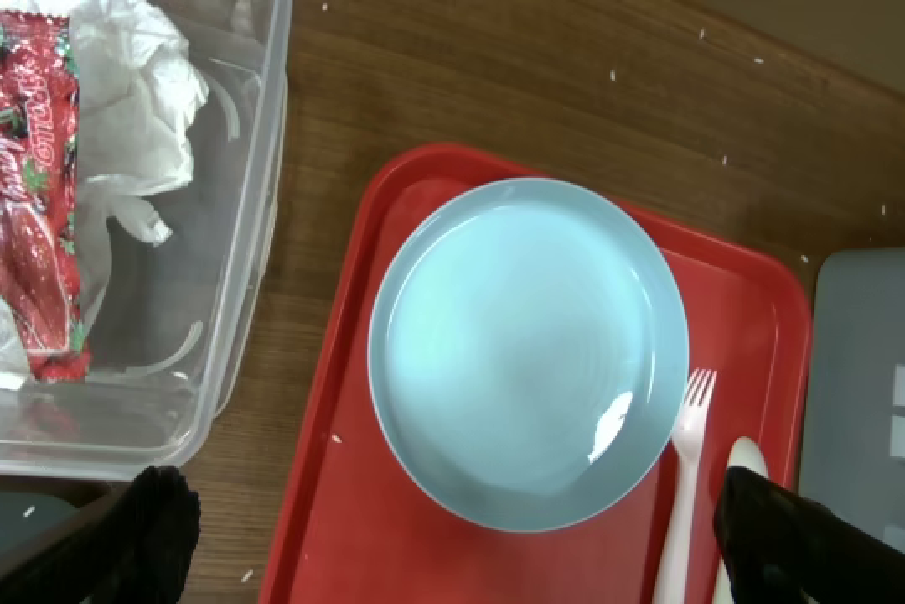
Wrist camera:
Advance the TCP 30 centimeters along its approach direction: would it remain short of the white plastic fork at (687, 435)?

no

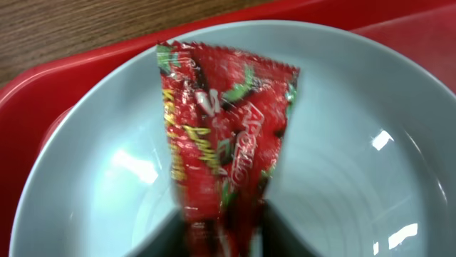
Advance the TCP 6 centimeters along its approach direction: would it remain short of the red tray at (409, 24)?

no

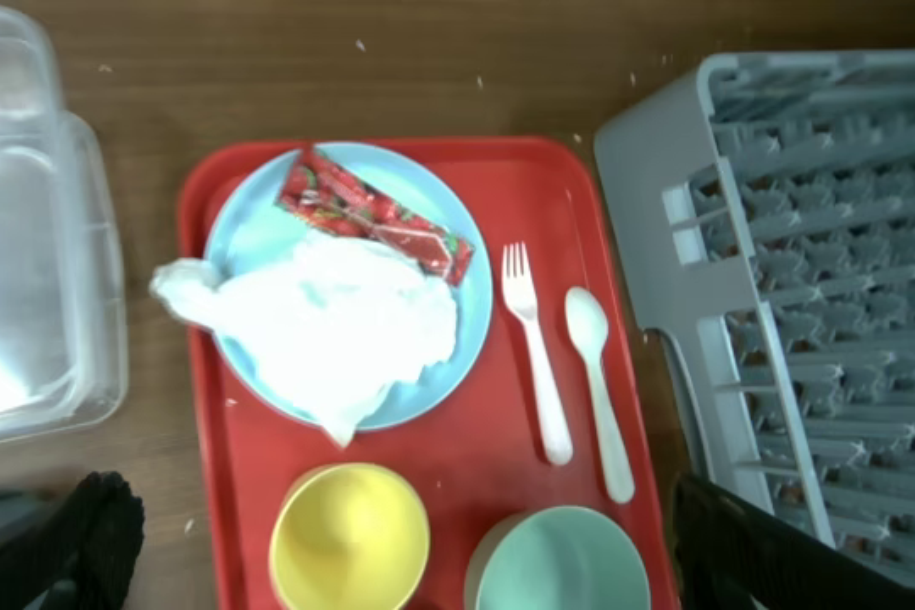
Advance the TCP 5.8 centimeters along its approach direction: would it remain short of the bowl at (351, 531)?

yes

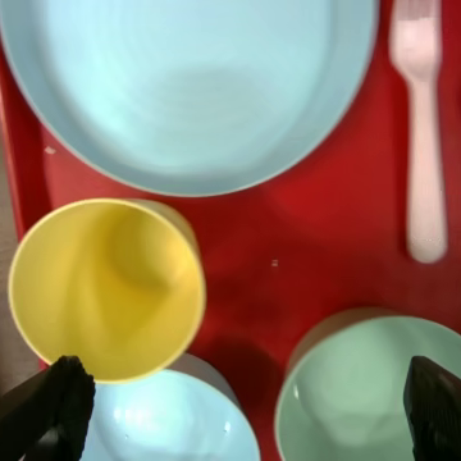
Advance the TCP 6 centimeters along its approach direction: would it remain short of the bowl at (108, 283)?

yes

